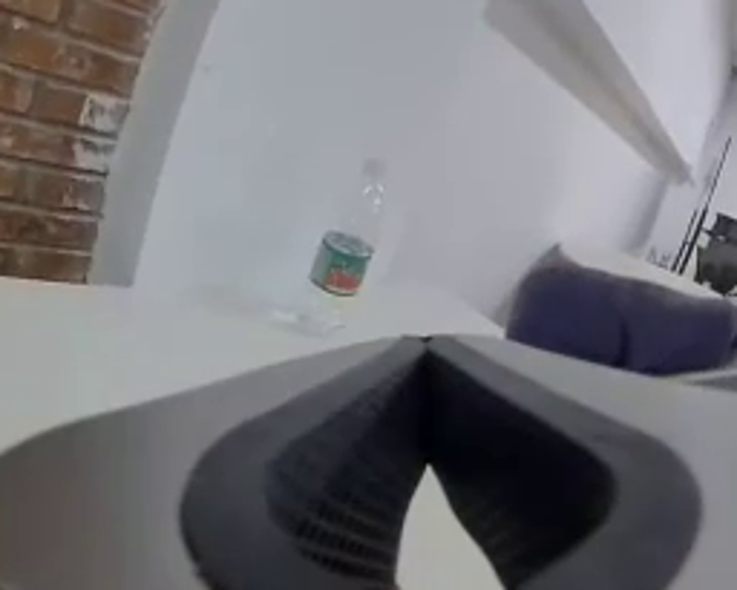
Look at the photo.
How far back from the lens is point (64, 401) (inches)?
approximately 12.3 inches

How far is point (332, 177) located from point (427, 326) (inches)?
approximately 10.3 inches

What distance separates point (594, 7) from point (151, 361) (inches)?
approximately 46.5 inches

